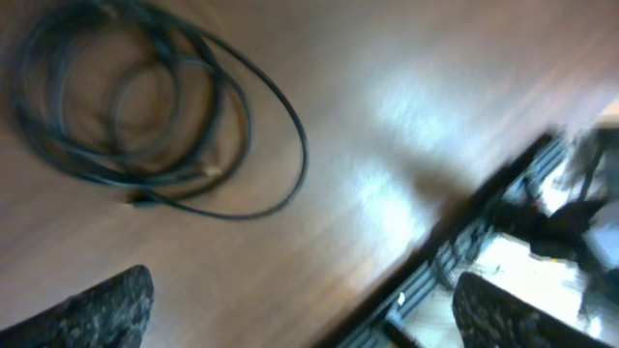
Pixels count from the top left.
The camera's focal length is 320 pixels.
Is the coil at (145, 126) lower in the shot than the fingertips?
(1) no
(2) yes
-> 1
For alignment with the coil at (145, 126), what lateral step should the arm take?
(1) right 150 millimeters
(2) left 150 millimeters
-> 2
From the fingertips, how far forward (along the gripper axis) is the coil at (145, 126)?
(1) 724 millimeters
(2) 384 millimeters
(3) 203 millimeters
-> 3
